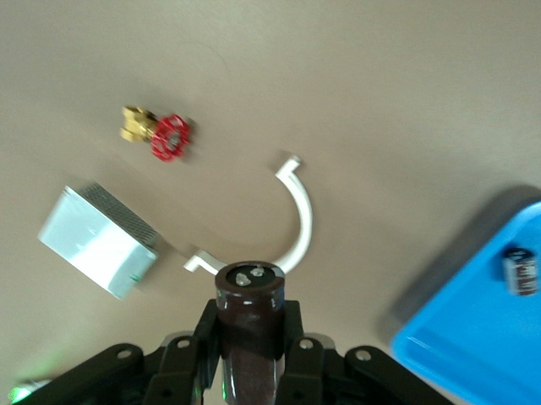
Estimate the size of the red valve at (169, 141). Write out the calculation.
Physical size ≈ 5.0 cm
Opposite edges: (163, 160), (178, 116)
Apparent size = √((178 − 163)² + (160 − 116)²) = 46 px
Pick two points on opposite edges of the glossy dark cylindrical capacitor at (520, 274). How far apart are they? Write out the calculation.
Physical size ≈ 5.0 cm
Opposite edges: (519, 248), (521, 294)
Apparent size = √((521 − 519)² + (294 − 248)²) = 46 px
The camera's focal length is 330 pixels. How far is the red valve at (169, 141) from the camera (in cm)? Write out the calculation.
Depth = focal length × physical size / apparent size = 330 × 5.0 / 46 = 35.9 cm
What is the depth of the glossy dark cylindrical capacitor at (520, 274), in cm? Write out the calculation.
Depth = focal length × physical size / apparent size = 330 × 5.0 / 46 = 35.9 cm
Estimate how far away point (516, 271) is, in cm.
34.9
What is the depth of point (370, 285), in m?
0.416
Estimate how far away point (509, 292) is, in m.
0.388
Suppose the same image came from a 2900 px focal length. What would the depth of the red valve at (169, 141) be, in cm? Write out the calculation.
Depth = focal length × physical size / apparent size = 2900 × 5.0 / 46 = 315.2 cm
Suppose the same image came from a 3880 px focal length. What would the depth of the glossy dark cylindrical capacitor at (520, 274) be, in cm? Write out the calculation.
Depth = focal length × physical size / apparent size = 3880 × 5.0 / 46 = 421.7 cm
